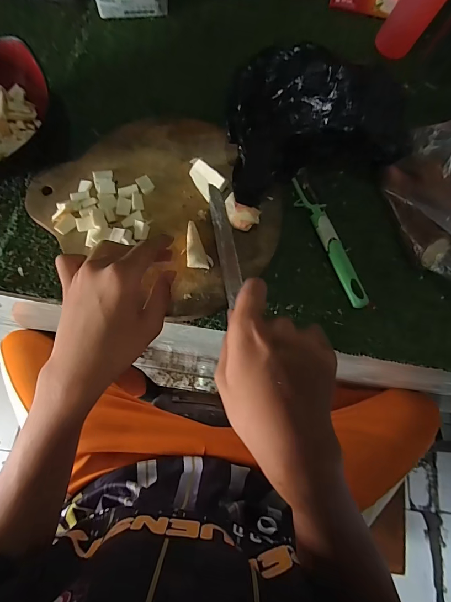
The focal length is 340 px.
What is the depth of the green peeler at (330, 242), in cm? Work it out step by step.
Endpoints: (294, 178), (366, 305)
Real size ~ 16.1 cm
Size in pixels = sqrt((366 - 294)**2 + (305 - 178)**2) = 146 px
Depth = focal length * real size / size in pixels = 340 * 16.1 / 146 = 37.5 cm
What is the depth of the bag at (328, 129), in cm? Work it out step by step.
Endpoints: (227, 124), (409, 124)
Real size ~ 19.2 cm
Size in pixels = 409 - 227 = 182 px
Depth = focal length * real size / size in pixels = 340 * 19.2 / 182 = 35.9 cm
